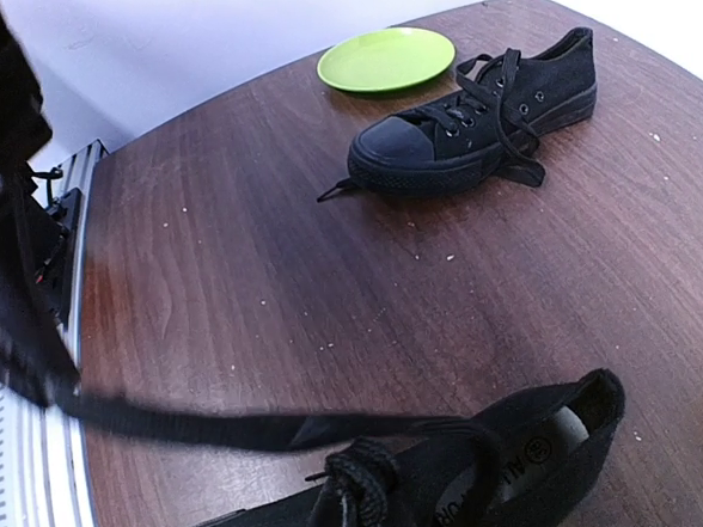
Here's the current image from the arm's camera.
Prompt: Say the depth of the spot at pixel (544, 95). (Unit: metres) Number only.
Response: 0.269

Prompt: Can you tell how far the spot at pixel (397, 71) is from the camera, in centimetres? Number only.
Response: 39.5

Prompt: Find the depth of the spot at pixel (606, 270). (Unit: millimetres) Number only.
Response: 225

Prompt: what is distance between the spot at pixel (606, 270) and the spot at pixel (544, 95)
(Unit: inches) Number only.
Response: 5.6

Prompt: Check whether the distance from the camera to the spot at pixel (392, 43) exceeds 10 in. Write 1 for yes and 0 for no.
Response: 1

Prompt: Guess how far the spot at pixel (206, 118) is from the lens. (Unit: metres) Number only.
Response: 0.437

